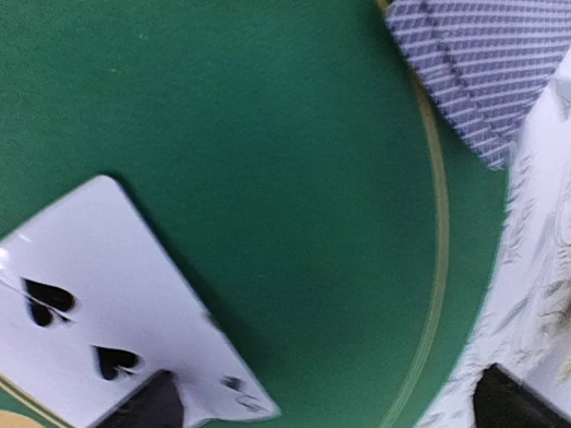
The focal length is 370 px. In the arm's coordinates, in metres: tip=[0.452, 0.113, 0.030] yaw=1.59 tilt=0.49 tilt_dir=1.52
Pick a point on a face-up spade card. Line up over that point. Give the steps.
Face-up spade card: pixel (92, 302)
Spot straight below the gripper: (295, 344)
Gap right in the picture ≈ -0.050 m
Gap up in the picture ≈ 0.037 m
Picture right, in the arm's axes = (cos(yaw), sin(yaw)) = (cos(1.59), sin(1.59)) = (-0.019, 1.000)
Picture up, in the arm's axes = (-sin(yaw), cos(yaw)) = (-1.000, -0.019)
Move = gap right × picture right + gap up × picture up = -0.050 × (-0.019, 1.000) + 0.037 × (-1.000, -0.019) = (-0.036, -0.051) m
New position = tip + move = (0.452, 0.113) + (-0.036, -0.051) = (0.416, 0.062) m
Distance to move = √((-0.036)² + (-0.051)²) = 0.062 m
Lined up before moving (within 0.02 m)? 0.062 ≥ 0.02, so no
